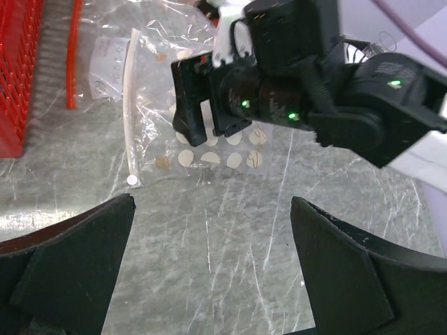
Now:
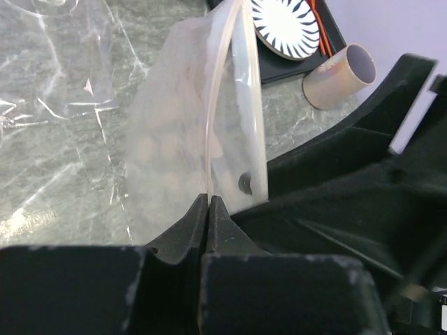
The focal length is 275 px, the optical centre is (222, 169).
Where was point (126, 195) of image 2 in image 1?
[208, 182]
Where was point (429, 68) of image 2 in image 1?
moved
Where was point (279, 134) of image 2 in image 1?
[335, 167]
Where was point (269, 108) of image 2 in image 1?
hidden
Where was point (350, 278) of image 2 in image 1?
on the gripper
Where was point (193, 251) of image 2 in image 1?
on the gripper
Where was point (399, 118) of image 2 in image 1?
moved
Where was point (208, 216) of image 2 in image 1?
on the gripper
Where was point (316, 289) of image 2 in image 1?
on the gripper
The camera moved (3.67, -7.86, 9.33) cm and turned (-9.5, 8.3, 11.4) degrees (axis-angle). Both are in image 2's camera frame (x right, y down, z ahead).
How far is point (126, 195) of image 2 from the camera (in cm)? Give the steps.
In image 1: (208, 182)
Lens distortion: small
Corrected for the turn = (208, 182) rotated by (9.5, -8.3, -11.4) degrees = (166, 143)
Disparity in y = 143 - 195 = -52 px
Pixels from centre = 143 - 169 = -26 px
Depth = (focal length * move down - pixels from centre * move ahead) / disparity = (275 * (-7.86) - (-26) * 9.33) / (-52) = (-2161.5 - (-242.58)) / (-52) = -1918.92 / (-52) = 36.9 cm
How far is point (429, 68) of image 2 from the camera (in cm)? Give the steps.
In image 1: it moved, so can't triangulate
Depth by eye: about 13.5 cm
